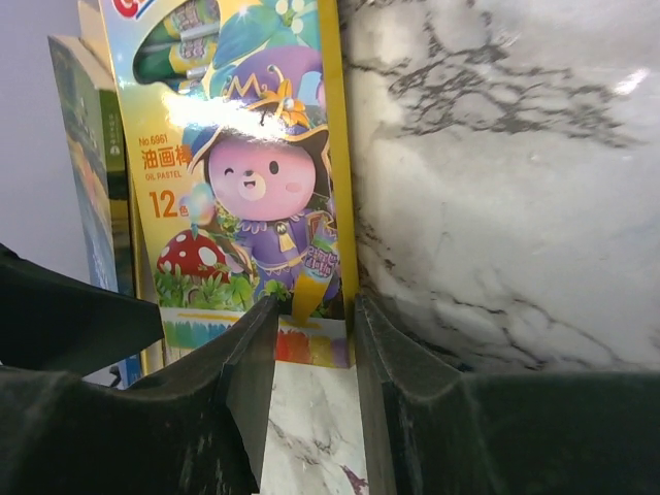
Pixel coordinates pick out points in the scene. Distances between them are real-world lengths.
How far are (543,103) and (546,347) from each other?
59 mm

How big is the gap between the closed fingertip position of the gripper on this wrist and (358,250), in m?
0.026

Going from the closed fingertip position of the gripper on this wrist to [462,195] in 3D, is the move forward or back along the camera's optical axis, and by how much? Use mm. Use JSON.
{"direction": "back", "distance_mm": 35}

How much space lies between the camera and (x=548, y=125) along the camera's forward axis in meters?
0.093

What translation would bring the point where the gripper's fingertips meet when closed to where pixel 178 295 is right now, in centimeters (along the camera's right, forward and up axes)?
(-5.9, 2.1, 0.1)

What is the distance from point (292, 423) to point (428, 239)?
0.494 feet

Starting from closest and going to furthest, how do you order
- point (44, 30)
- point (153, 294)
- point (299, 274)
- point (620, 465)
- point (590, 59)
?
point (620, 465) → point (590, 59) → point (299, 274) → point (153, 294) → point (44, 30)

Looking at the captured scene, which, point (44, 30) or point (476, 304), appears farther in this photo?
point (44, 30)

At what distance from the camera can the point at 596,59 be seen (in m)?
0.083

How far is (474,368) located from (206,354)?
7.7 cm

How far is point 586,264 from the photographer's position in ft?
0.298

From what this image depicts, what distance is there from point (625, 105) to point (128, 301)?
0.192 m

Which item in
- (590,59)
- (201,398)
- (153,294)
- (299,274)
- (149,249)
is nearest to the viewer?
(201,398)

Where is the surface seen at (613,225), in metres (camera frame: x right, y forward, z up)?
(0.060, 0.085, 0.005)

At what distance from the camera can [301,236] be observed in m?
0.142

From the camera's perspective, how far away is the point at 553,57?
0.090m

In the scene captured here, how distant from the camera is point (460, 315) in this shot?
121mm

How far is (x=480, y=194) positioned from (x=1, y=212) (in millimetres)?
635

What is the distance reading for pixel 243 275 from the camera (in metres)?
0.155

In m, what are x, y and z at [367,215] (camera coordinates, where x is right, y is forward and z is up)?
(0.012, 0.148, 0.013)

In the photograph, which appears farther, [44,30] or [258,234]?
[44,30]

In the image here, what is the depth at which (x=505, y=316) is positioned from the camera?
4.30 inches

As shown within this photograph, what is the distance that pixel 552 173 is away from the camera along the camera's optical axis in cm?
9.4

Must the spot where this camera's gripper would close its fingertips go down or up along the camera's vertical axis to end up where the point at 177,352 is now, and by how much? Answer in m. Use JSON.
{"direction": "down", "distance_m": 0.026}

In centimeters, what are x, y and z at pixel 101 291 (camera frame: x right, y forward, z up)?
(-10.6, 18.3, -1.9)

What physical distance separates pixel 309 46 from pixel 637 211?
0.100m

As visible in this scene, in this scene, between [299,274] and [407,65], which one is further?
[299,274]
